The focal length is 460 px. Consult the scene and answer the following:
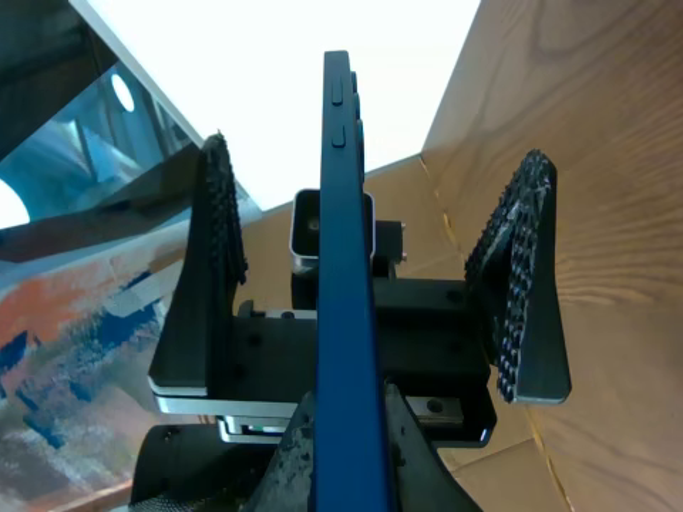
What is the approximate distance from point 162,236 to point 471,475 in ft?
2.519

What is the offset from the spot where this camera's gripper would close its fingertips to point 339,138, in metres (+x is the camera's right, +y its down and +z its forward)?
(0.001, -0.065, 0.027)

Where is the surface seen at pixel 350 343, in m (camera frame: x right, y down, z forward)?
(0.002, 0.015, 0.080)

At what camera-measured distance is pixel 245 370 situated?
160 mm

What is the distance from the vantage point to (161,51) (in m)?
0.401

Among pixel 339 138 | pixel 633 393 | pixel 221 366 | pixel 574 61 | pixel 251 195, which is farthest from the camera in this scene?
pixel 251 195

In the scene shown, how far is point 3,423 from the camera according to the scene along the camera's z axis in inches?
35.01

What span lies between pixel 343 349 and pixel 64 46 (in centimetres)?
122.6

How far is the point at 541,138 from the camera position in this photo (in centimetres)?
48.4

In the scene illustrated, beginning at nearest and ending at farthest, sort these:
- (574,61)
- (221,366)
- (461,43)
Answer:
(221,366) → (574,61) → (461,43)

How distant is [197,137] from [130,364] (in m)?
0.536

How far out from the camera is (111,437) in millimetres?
891

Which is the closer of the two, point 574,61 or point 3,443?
point 574,61

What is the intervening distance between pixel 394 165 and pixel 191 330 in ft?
2.823

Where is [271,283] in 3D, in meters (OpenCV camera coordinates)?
(-0.141, 0.055, 0.924)

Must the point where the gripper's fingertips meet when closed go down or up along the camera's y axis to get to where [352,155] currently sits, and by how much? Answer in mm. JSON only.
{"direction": "up", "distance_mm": 60}

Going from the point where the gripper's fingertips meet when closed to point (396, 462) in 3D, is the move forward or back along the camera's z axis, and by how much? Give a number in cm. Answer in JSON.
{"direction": "back", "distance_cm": 3.1}

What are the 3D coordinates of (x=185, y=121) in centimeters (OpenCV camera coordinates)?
(-18.2, -15.7, 53.5)

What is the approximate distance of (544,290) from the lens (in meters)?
0.133

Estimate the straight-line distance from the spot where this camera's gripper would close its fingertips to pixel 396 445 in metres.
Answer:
0.029

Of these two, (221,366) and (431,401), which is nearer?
(221,366)

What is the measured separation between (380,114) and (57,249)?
704 mm

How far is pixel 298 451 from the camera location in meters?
0.068

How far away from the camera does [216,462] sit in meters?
0.209

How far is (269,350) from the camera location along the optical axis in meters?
0.179

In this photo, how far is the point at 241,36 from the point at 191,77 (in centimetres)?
7.2

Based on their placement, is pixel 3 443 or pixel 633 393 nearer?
pixel 633 393
